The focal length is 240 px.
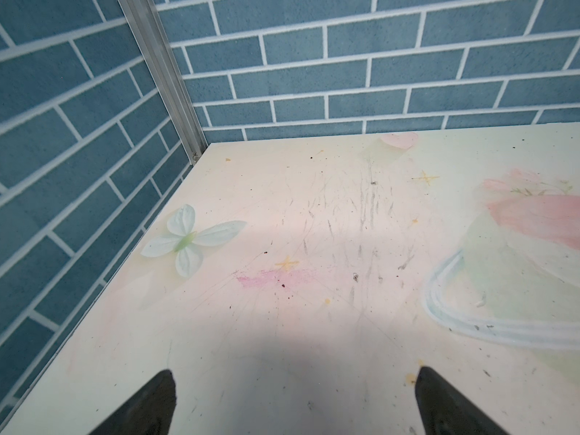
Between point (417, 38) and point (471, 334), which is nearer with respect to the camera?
point (471, 334)

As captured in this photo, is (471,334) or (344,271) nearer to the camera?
(471,334)

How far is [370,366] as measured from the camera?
163mm

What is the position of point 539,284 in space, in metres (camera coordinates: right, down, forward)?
(0.198, 0.049, 0.188)

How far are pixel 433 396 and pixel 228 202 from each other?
0.290 metres

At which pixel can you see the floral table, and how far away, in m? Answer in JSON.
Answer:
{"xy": [293, 226], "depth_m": 0.275}

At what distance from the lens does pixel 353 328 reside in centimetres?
18.4

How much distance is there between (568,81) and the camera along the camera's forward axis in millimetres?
344

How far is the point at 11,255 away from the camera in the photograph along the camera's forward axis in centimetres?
22.8

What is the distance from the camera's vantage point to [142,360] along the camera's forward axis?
7.49 inches

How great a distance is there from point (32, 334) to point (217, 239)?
199 mm

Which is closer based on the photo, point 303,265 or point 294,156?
point 303,265

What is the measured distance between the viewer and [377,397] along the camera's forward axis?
0.491ft

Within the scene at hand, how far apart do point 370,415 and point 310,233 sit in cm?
15.7

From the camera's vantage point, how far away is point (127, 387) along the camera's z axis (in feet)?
0.580

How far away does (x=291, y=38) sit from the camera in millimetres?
374

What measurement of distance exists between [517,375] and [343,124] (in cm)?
38.2

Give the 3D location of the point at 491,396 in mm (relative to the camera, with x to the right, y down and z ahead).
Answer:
(125, 103, 141)
